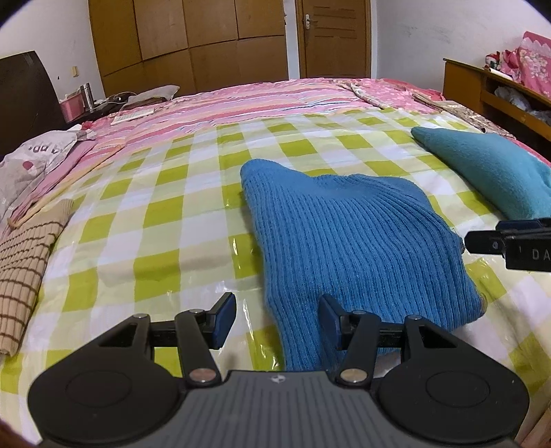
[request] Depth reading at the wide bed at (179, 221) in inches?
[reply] 12.2
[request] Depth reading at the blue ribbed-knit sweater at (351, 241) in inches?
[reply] 7.6
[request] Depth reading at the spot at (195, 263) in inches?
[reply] 10.1
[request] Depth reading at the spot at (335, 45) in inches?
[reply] 89.0
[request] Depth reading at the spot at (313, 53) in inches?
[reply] 90.4
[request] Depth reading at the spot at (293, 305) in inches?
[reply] 6.7
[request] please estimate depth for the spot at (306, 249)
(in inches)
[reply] 7.5
